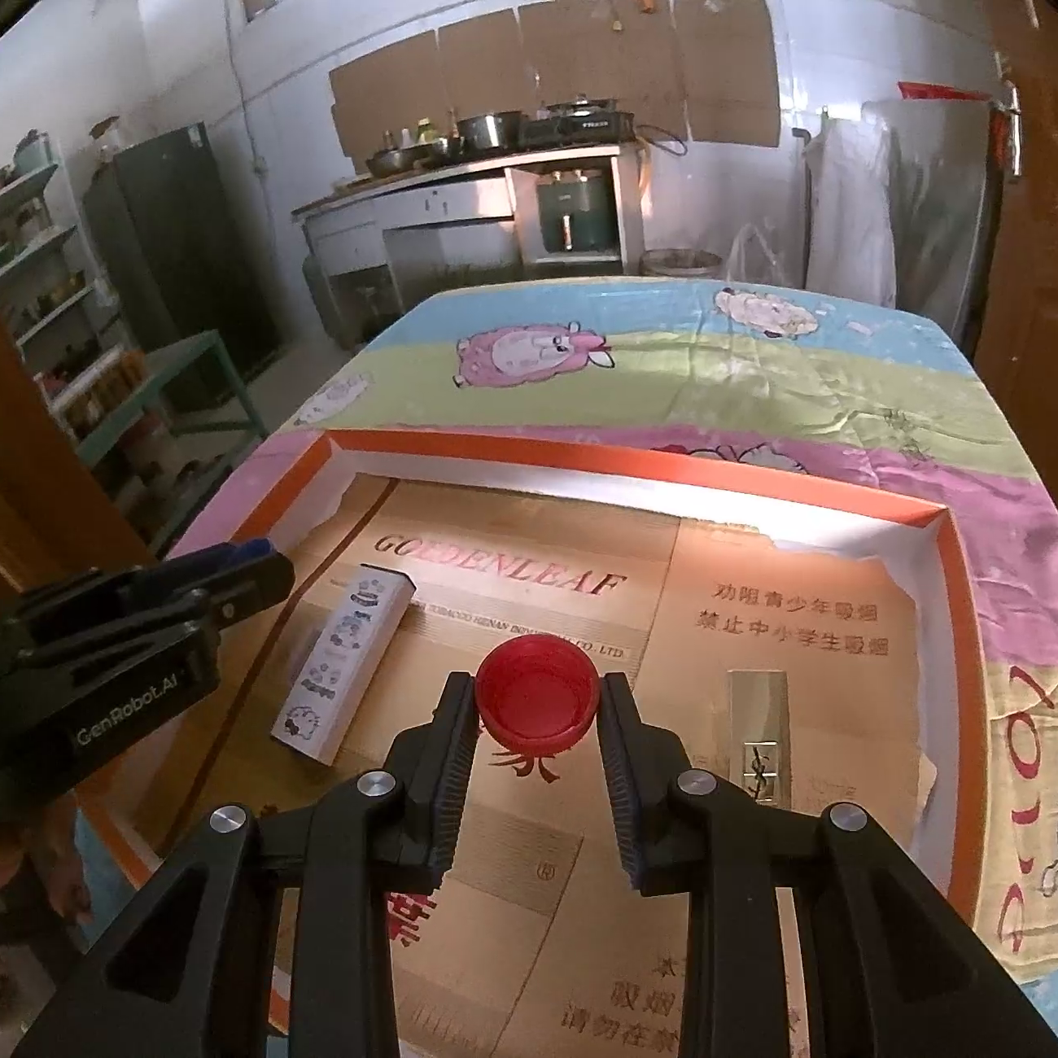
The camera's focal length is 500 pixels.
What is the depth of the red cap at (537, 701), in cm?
12.3
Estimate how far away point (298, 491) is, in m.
0.236
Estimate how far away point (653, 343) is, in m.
0.323
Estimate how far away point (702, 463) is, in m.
0.183
